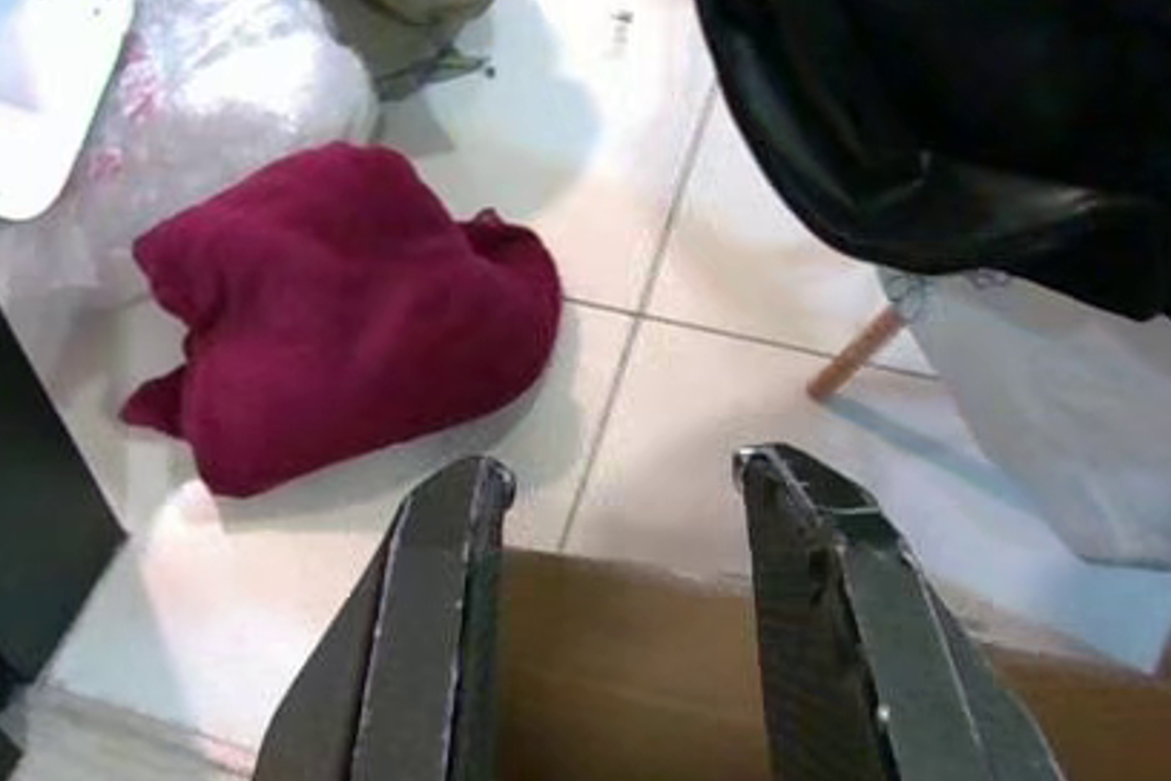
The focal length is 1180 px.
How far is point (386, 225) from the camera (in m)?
0.919
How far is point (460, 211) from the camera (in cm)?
117.2
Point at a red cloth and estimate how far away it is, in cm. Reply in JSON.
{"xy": [357, 323], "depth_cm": 91.0}
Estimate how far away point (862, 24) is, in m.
0.609
